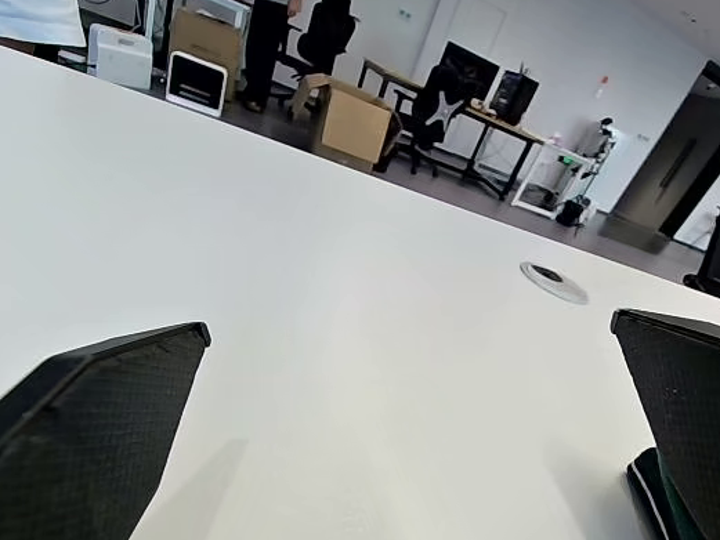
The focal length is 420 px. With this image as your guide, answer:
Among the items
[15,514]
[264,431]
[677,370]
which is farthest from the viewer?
[264,431]

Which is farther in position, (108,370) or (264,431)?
(264,431)

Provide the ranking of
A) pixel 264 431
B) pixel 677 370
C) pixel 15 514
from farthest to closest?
pixel 264 431
pixel 677 370
pixel 15 514

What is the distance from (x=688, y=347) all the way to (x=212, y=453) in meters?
0.141

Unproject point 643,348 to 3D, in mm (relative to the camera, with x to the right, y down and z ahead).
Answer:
(61, 17, 86)

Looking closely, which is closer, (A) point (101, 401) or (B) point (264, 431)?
(A) point (101, 401)

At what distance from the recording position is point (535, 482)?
183 mm

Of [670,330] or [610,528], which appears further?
[610,528]

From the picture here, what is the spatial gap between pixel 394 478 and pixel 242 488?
0.059 m

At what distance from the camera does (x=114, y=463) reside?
0.218 feet

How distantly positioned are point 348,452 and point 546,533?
0.287ft

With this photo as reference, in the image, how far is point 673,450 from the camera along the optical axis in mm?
73

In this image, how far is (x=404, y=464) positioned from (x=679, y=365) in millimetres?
121

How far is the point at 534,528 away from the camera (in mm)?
159

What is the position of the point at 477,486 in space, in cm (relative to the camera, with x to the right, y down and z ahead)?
(5.0, 9.3, 16.9)

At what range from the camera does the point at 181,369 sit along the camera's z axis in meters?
0.090

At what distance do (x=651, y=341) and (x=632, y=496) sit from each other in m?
0.174

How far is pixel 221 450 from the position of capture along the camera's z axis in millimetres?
145

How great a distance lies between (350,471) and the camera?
156 mm

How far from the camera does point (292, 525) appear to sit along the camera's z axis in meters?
0.129

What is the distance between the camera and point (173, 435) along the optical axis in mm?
85

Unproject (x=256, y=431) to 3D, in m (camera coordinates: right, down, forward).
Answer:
(-0.040, 0.063, 0.158)
